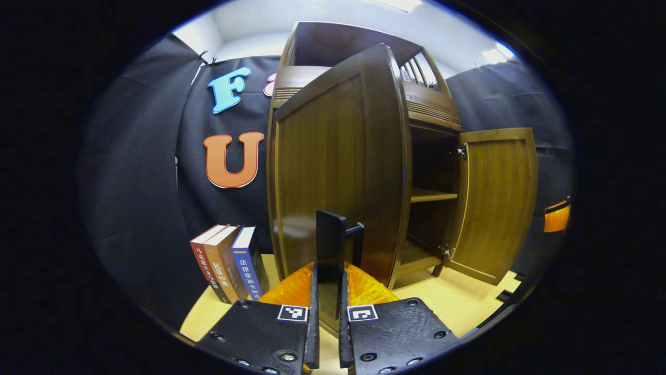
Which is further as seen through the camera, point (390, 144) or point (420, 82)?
point (420, 82)

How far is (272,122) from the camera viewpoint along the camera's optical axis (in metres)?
0.313

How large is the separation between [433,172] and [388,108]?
557 mm

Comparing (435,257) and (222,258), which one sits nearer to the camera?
(222,258)

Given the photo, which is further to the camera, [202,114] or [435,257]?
[202,114]

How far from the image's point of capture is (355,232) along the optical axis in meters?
0.138

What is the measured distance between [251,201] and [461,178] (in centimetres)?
89.1

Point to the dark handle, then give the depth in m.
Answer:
[332,245], 0.113 m

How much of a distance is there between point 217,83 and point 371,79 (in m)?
1.064

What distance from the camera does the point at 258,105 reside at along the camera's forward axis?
0.722 m

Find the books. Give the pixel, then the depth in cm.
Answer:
(229,260), 35.0 cm

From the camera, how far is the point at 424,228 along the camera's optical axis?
61.0 centimetres

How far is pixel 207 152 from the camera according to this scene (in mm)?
669

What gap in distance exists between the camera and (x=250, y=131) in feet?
2.387

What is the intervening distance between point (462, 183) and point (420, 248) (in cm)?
37.2

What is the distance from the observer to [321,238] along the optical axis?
0.123 m

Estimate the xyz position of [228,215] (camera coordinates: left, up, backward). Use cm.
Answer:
(53.1, -15.1, -73.6)

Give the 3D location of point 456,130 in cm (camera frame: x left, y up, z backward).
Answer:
(-39.8, 21.2, -38.6)

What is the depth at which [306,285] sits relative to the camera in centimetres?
9.4
